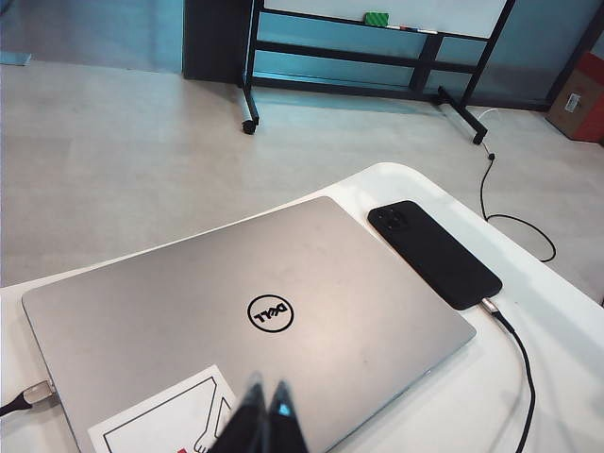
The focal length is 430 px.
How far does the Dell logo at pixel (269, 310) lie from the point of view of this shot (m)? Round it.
Approximately 0.37 metres.
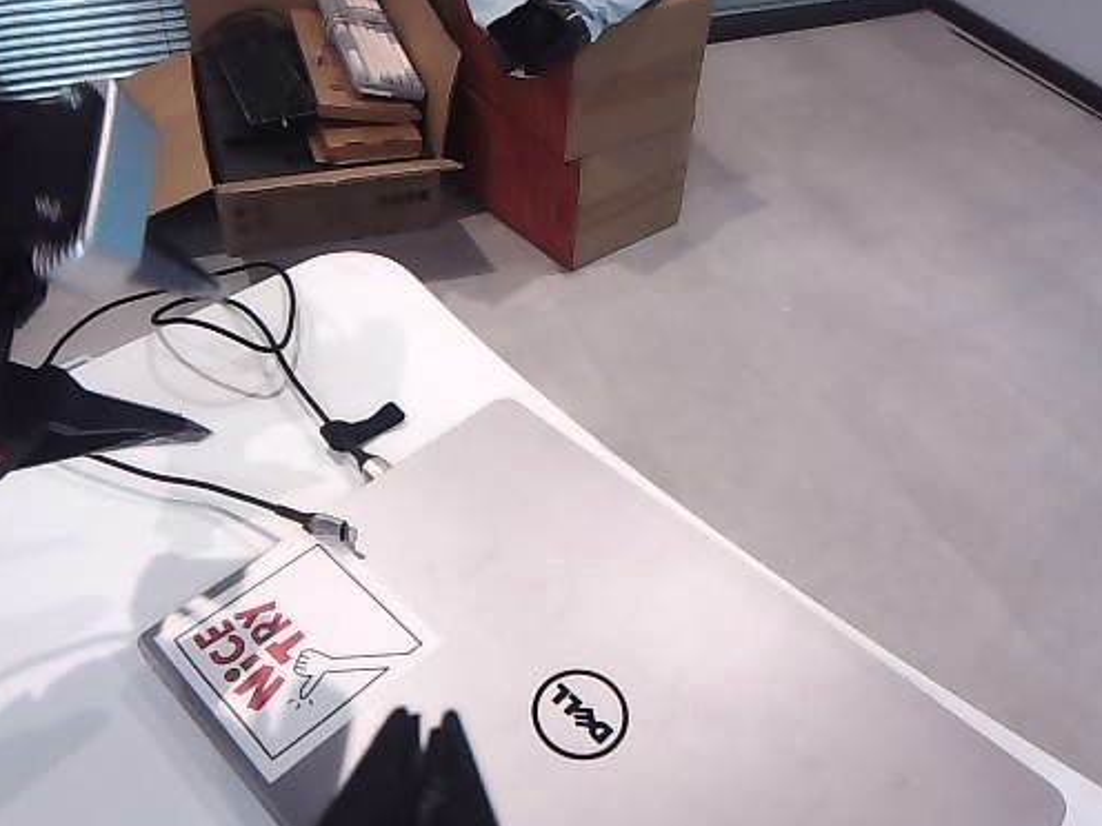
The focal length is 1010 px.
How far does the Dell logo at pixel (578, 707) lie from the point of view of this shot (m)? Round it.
Approximately 0.42 metres.
